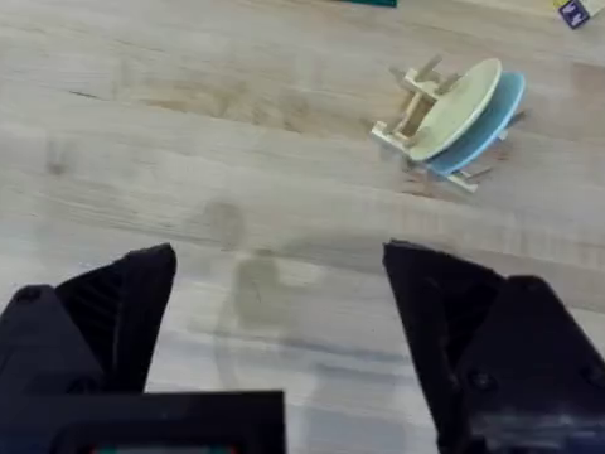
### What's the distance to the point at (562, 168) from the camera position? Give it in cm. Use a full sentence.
The distance between the lens and the point at (562, 168) is 52.5 cm.

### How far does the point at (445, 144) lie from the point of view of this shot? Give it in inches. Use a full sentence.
Seen from the camera, the point at (445, 144) lies at a depth of 16.2 in.

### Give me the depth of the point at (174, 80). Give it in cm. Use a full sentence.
The camera sees the point at (174, 80) at a depth of 48.8 cm.

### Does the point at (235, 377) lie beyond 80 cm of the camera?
No

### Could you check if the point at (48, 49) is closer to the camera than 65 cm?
Yes

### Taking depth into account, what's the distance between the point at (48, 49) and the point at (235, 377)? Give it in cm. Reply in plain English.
Straight-line distance, the point at (48, 49) to the point at (235, 377): 40.0 cm.

